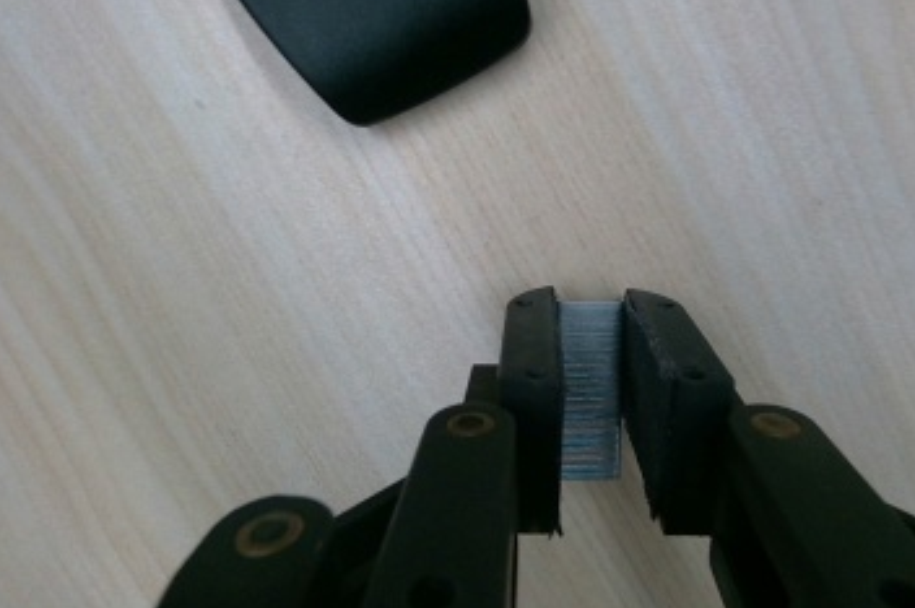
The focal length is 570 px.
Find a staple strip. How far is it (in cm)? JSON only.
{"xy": [588, 391], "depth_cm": 9.3}
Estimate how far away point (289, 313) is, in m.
0.12
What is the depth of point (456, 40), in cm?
9.8
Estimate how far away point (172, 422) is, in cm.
11.9
